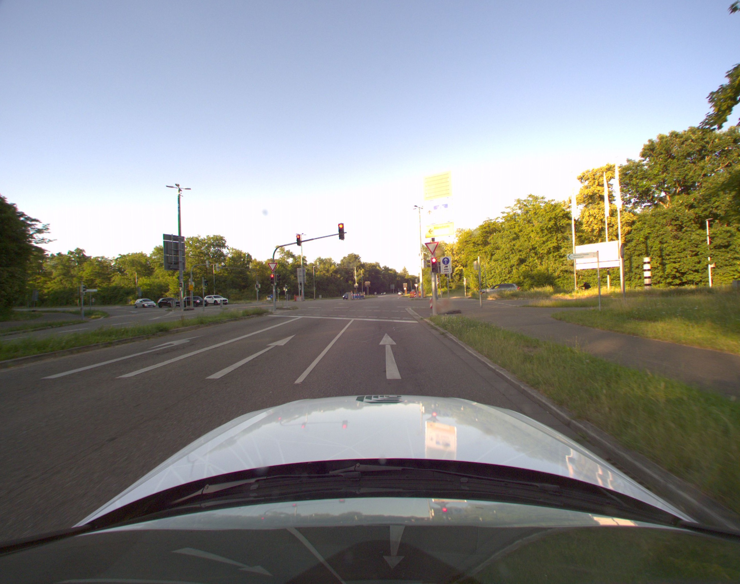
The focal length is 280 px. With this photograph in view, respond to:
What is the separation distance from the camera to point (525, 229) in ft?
193

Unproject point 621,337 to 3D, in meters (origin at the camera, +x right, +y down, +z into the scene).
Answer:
(6.25, 1.18, 7.02)

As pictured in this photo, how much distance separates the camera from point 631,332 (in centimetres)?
732

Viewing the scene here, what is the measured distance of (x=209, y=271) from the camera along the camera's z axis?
7799cm

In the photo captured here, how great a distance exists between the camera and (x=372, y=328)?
11078 mm

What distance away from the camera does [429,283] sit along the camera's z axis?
70.1 metres

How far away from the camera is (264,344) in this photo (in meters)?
8.10

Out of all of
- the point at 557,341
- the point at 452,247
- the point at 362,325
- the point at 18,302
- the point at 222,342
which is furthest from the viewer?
the point at 452,247

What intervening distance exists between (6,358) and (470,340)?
34.8ft

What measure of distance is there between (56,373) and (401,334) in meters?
8.07

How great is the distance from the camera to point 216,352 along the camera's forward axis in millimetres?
6963

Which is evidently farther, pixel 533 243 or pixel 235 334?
pixel 533 243

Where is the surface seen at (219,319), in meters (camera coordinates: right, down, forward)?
(-7.89, 1.48, 14.04)

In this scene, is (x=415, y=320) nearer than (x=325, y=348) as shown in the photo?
No

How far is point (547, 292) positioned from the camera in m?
26.4

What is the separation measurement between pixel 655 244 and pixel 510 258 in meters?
18.6

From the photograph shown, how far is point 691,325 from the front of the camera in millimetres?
7351

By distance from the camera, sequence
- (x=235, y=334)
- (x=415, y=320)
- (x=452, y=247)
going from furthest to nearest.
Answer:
(x=452, y=247) → (x=415, y=320) → (x=235, y=334)

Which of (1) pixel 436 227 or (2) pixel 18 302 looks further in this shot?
(2) pixel 18 302

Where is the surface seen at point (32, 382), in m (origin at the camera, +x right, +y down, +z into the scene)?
(-5.96, 1.58, 4.82)

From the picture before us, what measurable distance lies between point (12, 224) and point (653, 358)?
45.6m

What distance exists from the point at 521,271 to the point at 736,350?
152ft

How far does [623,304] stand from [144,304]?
61.9 metres
